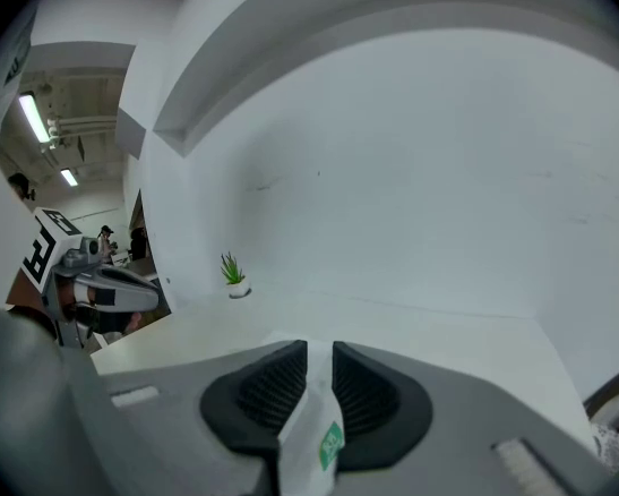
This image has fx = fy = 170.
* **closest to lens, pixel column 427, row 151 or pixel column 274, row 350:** pixel column 274, row 350
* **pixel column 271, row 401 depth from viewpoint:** 6.8 centimetres
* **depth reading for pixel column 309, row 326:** 30.3 centimetres
